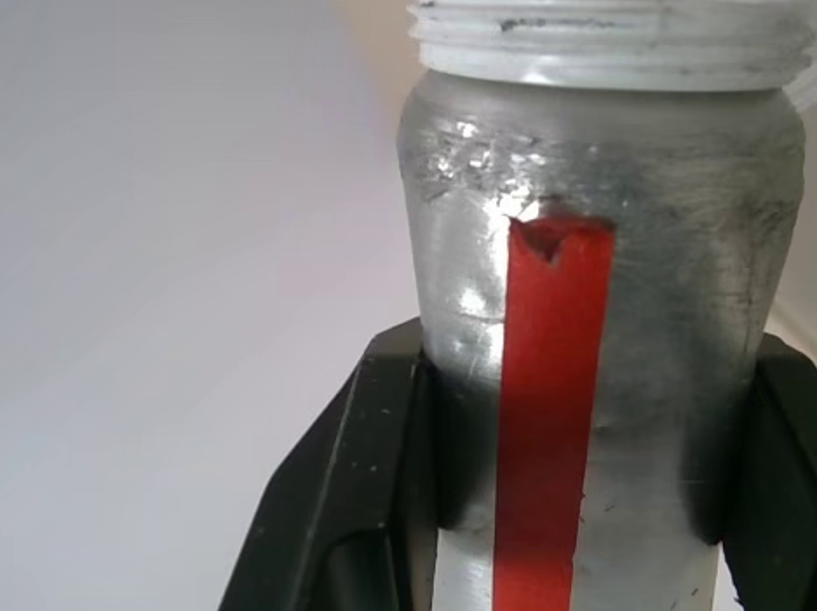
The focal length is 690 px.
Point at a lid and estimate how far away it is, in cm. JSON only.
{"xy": [560, 35], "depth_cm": 5.9}
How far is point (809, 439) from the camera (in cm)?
6.8
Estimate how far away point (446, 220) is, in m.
0.07
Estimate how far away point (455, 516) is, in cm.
8.3
